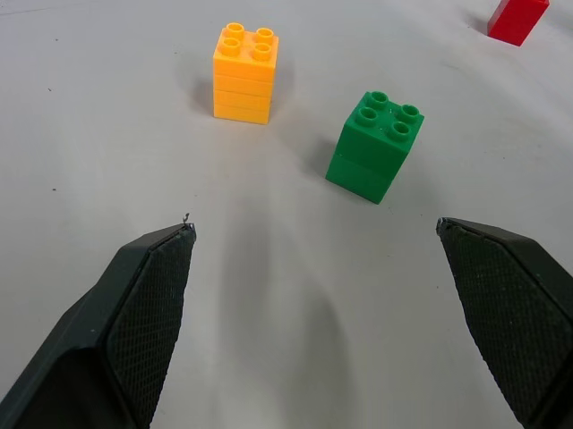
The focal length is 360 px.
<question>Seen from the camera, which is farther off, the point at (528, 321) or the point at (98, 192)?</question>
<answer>the point at (98, 192)</answer>
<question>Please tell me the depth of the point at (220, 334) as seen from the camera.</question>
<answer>13.7 cm</answer>
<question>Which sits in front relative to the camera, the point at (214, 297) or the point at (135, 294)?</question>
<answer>the point at (135, 294)</answer>
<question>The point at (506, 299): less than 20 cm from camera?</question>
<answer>yes</answer>
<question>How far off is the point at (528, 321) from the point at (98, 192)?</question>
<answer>17.5 cm</answer>
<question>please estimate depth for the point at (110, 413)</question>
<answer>6.0 cm</answer>
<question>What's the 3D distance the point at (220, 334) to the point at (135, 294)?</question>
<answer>8.0 cm</answer>
